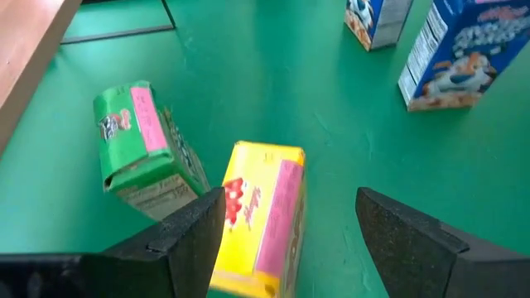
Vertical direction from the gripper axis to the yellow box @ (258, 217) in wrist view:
down
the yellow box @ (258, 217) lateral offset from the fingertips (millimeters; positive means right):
-14
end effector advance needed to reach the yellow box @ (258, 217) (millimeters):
7
